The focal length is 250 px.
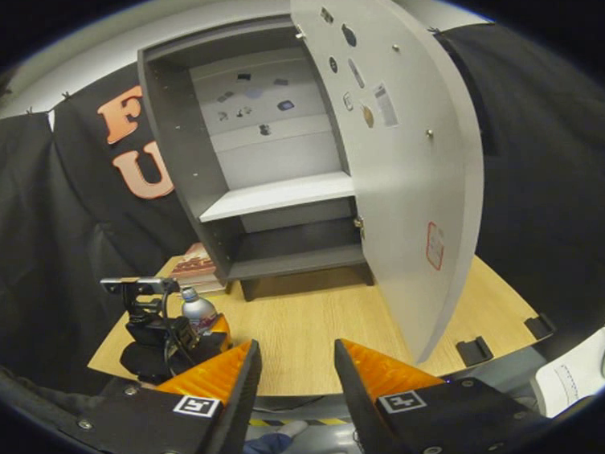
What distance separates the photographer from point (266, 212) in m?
0.981

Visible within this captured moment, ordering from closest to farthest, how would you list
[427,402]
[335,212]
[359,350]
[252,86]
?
[427,402], [359,350], [252,86], [335,212]

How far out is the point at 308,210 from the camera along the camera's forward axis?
100.5cm

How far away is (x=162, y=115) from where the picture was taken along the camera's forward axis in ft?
1.539

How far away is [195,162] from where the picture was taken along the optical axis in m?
0.650

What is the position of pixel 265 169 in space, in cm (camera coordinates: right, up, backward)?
(-13.6, 25.3, -89.7)

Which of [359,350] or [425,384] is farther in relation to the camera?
[359,350]

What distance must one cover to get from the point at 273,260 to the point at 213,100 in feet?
2.330

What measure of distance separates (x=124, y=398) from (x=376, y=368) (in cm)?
12.1

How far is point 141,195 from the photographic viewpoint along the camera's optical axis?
972mm

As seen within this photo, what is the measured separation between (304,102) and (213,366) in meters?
0.926

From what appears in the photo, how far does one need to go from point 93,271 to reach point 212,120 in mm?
1110

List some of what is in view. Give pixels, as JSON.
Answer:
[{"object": "bottle", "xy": [195, 310]}]

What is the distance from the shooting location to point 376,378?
0.090 metres

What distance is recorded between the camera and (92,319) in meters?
0.877

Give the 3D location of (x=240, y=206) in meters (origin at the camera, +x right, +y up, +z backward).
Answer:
(-0.161, 0.063, -0.628)

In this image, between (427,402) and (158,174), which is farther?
(158,174)

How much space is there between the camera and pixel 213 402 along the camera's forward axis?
2.45 inches
